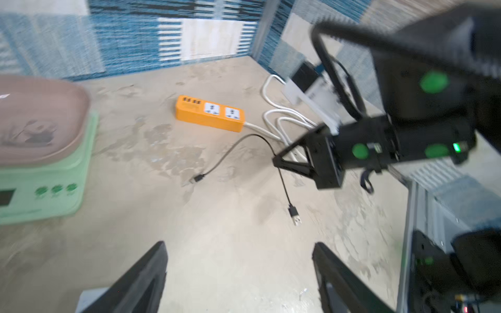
In this image, the black plug at [293, 211] sits on the gripper's right.
The distance separating the orange power strip at [197, 111] from the fingertips is 33.4 cm.
